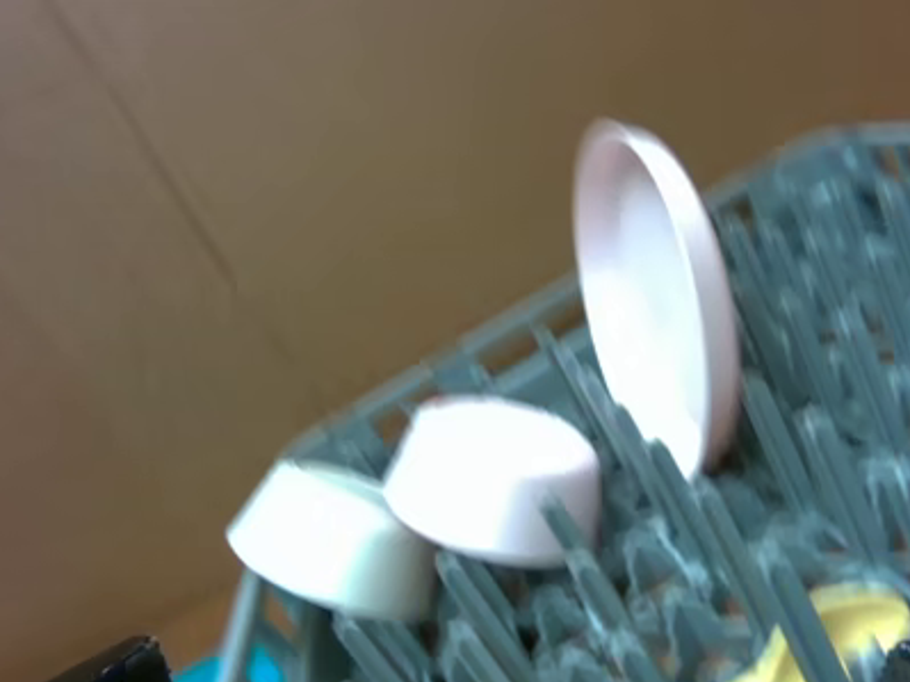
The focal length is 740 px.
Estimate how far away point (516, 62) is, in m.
0.535
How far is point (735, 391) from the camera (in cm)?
31.7
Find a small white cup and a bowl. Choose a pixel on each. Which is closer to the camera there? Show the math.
Small white cup: at (491, 455), depth: about 36.6 cm
Bowl: at (648, 252), depth: about 41.6 cm
Depths: 36.6 < 41.6
Closer to the camera: small white cup
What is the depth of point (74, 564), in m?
0.655
